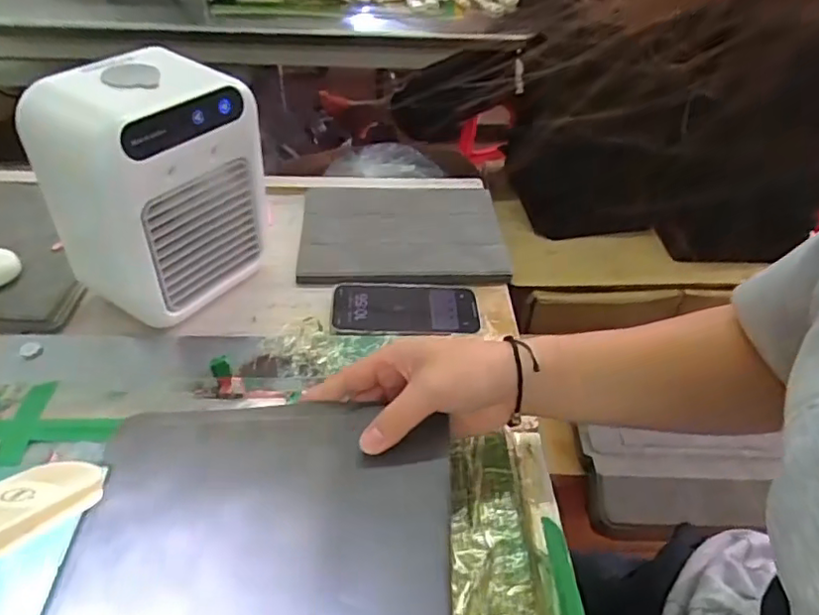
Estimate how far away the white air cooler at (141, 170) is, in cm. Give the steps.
Opposite edges: (153, 46), (153, 328)
Physical size across the view ≈ 26.0 cm
Apparent size = 328 − 46 = 282 px
Focal length ≈ 600 px
Depth = focal length × physical size ÷ apparent size = 600 × 26.0 ÷ 282 = 55.3 cm
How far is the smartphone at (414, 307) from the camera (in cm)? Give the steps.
Opposite edges: (331, 309), (478, 309)
Physical size across the view ≈ 14.9 cm
Apparent size = 478 − 331 = 147 px
Depth = focal length × physical size ÷ apparent size = 600 × 14.9 ÷ 147 = 60.8 cm
